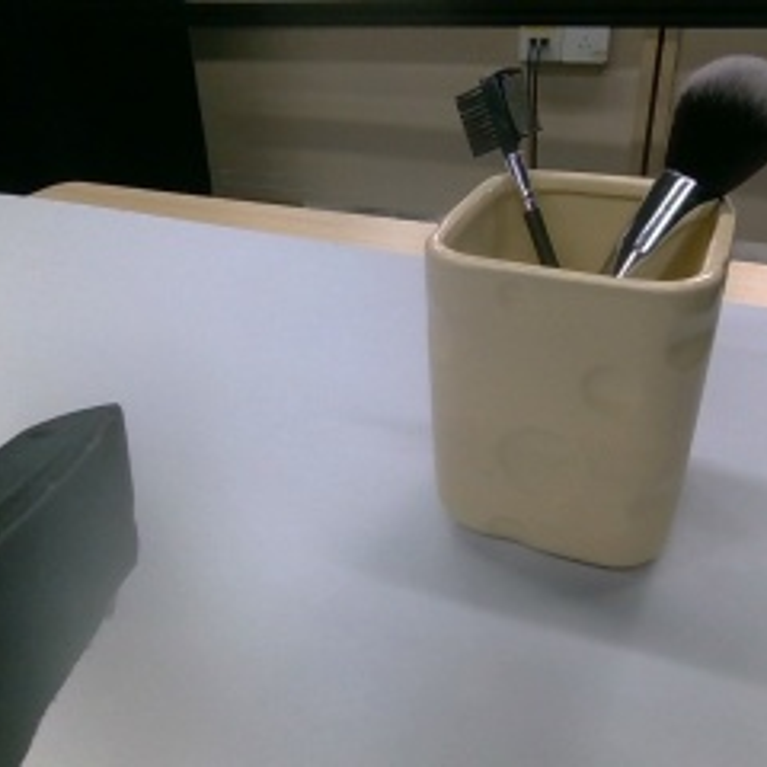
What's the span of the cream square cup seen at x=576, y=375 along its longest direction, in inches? About 5.0 inches, I think.
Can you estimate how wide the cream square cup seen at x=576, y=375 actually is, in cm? About 7.7 centimetres, judging by the image.
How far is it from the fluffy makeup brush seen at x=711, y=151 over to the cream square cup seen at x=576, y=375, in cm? 7.8 centimetres or so.
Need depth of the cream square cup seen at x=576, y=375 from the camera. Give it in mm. Its depth is about 189 millimetres.
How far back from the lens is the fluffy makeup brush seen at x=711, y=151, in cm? Depth: 20.1 centimetres.
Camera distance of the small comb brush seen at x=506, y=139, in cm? The small comb brush seen at x=506, y=139 sits about 23.8 centimetres away.
